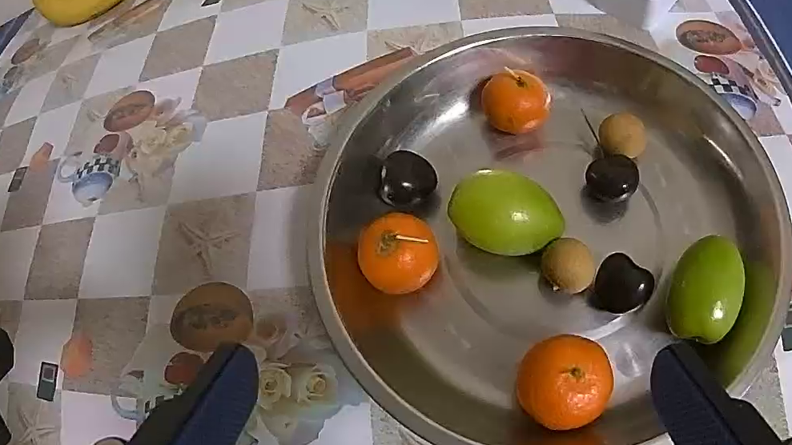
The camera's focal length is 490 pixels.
Query: The left gripper takes the round metal plate seen at (437,354) and the right gripper takes the green fruit seen at (500,210), both held across their width. Which gripper is closed further, left arm or right arm?
Result: right arm
Query: Holding which one near the lens would still let the robot see more of the scene, the green fruit seen at (500,210) or the round metal plate seen at (437,354)?
Result: the green fruit
